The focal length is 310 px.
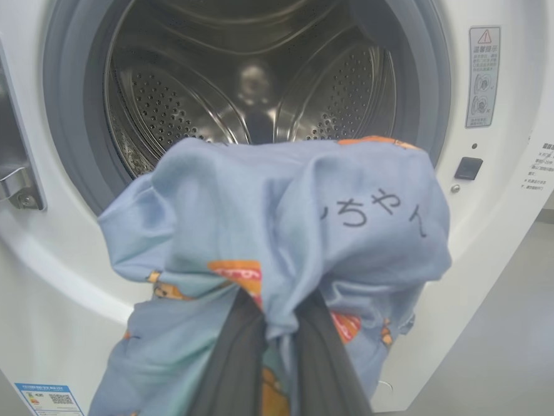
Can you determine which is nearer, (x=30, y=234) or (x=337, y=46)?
(x=30, y=234)

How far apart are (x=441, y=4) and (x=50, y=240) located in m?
0.374

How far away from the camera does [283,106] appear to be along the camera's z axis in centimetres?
51.5

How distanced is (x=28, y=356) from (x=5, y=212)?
0.599 ft

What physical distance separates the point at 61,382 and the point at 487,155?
52.7 cm

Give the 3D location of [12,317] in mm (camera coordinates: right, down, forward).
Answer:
(-261, 109, 301)

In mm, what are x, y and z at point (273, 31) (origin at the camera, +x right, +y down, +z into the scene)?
(-4, -256, 436)

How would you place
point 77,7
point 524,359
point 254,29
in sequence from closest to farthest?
1. point 77,7
2. point 254,29
3. point 524,359

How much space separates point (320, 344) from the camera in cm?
6.5

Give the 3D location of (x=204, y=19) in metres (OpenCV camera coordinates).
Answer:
(-0.100, -0.261, 0.417)

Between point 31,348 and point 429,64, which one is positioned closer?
point 429,64

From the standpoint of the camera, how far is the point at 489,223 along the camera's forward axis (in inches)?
11.65

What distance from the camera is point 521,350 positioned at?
63.7cm

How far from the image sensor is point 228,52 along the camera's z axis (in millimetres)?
450

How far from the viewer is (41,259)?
0.279m

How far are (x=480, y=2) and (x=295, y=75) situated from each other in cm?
31.1

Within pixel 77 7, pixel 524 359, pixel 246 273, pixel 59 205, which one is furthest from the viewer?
pixel 524 359

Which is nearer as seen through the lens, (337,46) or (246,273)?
(246,273)

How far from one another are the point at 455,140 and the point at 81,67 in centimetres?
30.1

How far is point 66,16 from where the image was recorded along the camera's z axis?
7.39 inches

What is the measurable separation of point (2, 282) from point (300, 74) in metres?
0.455

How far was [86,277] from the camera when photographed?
304 millimetres

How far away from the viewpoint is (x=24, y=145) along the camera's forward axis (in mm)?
229
